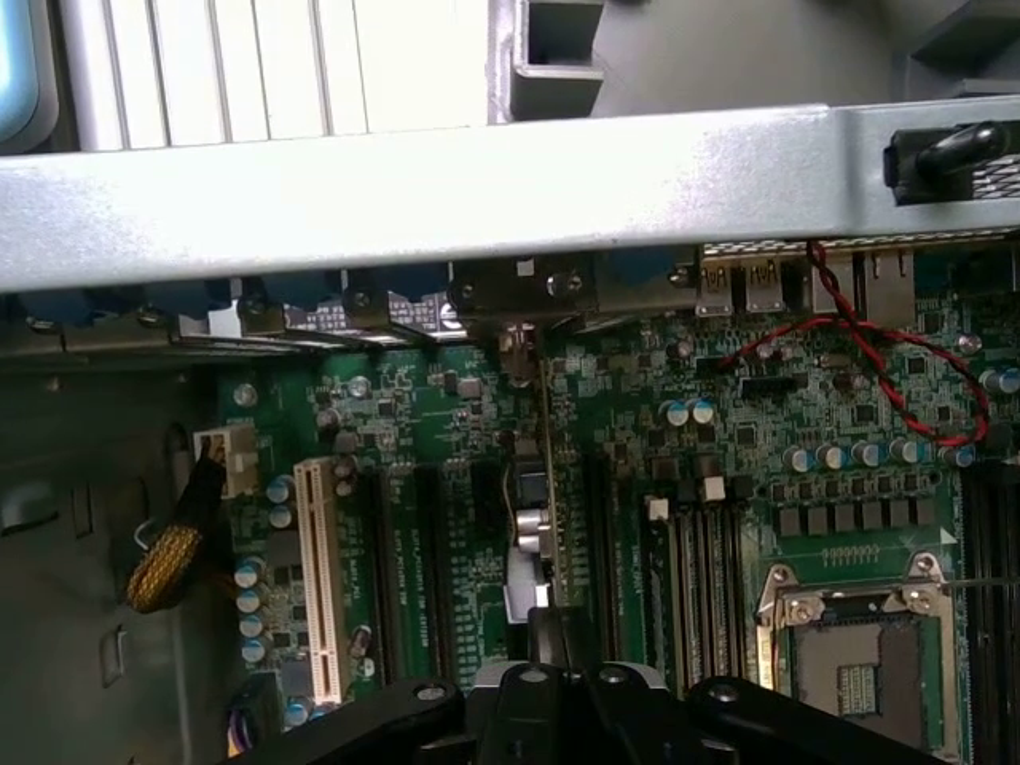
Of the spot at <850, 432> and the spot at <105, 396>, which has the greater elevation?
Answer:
the spot at <105, 396>
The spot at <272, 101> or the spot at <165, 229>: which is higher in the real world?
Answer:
the spot at <165, 229>
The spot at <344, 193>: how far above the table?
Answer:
5.9 in
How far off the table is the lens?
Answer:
9.0 in
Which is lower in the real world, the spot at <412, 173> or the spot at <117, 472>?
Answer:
the spot at <117, 472>
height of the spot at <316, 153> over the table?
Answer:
5.9 in
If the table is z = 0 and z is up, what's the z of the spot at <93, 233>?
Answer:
5.9 in
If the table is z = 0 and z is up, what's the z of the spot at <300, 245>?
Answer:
5.9 in
